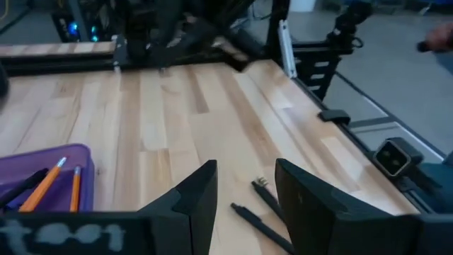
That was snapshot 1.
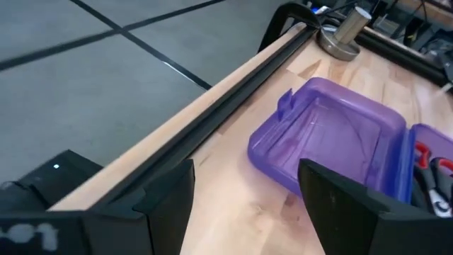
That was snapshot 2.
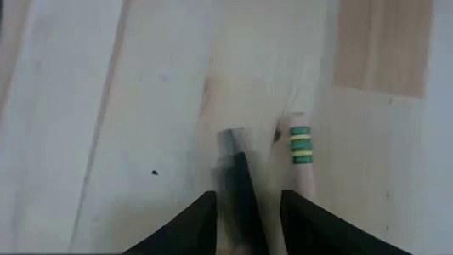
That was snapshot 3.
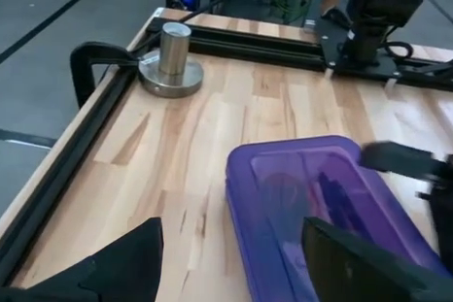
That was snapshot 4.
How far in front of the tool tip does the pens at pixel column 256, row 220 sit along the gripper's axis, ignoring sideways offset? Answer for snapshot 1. about 13.1 cm
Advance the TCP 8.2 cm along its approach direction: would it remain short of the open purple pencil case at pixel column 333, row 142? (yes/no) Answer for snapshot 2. yes
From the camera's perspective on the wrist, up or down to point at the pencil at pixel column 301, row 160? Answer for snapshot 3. up
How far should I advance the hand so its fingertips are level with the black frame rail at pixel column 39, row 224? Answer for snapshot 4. about 16.1 cm
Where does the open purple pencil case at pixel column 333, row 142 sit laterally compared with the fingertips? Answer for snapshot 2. 12.1 cm right
